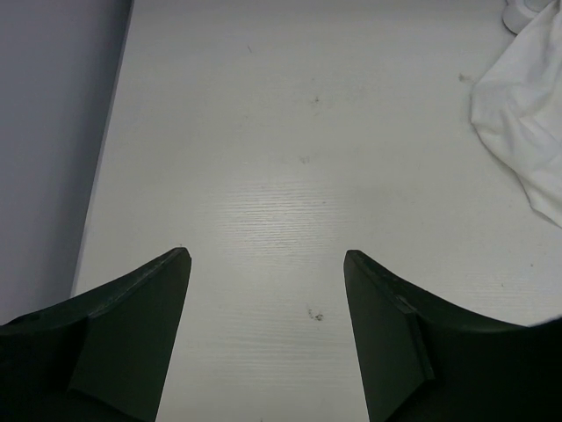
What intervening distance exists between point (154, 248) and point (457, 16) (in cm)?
50.8

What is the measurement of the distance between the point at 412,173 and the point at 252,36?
0.30m

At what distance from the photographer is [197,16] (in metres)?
0.52

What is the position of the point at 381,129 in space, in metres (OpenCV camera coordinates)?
(0.129, -0.108, 0.426)

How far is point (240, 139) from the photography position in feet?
1.45

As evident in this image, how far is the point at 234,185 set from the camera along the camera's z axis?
1.390 feet

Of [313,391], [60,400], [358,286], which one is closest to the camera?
[60,400]

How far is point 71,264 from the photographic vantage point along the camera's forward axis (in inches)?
17.06

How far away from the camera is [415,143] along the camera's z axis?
41.5 centimetres

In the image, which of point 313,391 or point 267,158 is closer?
point 313,391

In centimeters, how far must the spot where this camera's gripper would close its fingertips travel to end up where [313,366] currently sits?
24.7

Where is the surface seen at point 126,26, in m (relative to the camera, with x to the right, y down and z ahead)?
(-0.257, -0.320, 0.574)

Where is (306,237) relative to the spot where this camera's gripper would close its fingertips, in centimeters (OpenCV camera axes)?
(3.9, 0.8, 24.4)

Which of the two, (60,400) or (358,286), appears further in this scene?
(358,286)

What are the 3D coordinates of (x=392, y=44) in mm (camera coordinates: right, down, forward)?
(157, -234, 464)

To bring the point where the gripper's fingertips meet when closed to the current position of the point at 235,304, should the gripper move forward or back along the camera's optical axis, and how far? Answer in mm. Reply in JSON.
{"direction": "forward", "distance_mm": 229}

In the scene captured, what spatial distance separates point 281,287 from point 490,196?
0.844 feet

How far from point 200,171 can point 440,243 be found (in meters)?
0.29

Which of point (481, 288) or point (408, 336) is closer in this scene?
point (408, 336)

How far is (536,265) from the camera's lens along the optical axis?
35.7cm

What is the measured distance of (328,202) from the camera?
0.40 m

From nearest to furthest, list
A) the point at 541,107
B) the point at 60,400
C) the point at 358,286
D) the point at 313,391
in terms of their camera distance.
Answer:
the point at 60,400 → the point at 358,286 → the point at 313,391 → the point at 541,107

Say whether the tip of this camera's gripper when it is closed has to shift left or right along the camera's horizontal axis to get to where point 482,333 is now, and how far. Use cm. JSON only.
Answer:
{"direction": "right", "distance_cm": 3.5}

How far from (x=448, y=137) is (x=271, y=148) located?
21.5cm

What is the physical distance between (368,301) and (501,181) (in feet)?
1.21

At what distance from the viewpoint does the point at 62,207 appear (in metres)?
0.42

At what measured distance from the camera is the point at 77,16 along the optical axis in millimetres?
462
